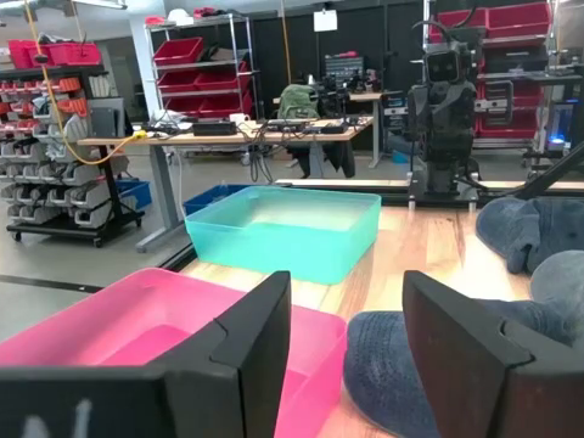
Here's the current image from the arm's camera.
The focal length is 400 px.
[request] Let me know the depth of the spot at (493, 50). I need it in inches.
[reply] Maybe 133.6 inches.
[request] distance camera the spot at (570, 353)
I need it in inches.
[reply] It's roughly 2.4 inches from the lens.
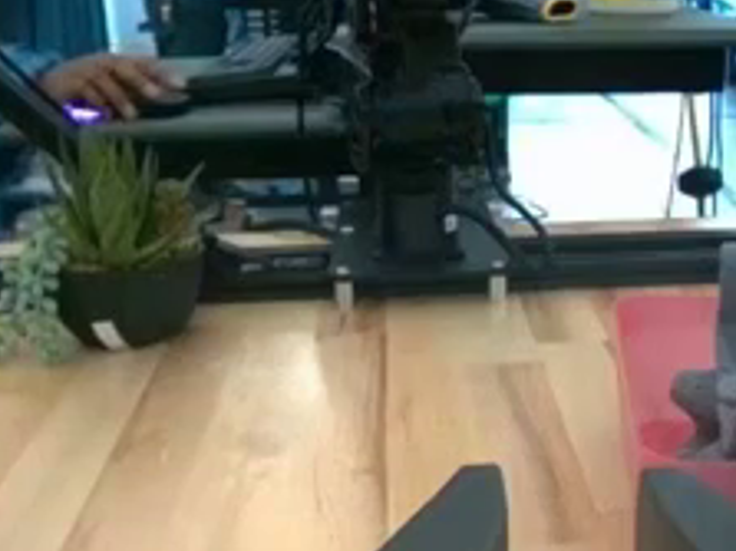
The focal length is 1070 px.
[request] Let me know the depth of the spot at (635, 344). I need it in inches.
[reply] Maybe 21.8 inches.
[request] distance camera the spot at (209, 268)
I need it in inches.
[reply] It's roughly 30.6 inches from the lens.
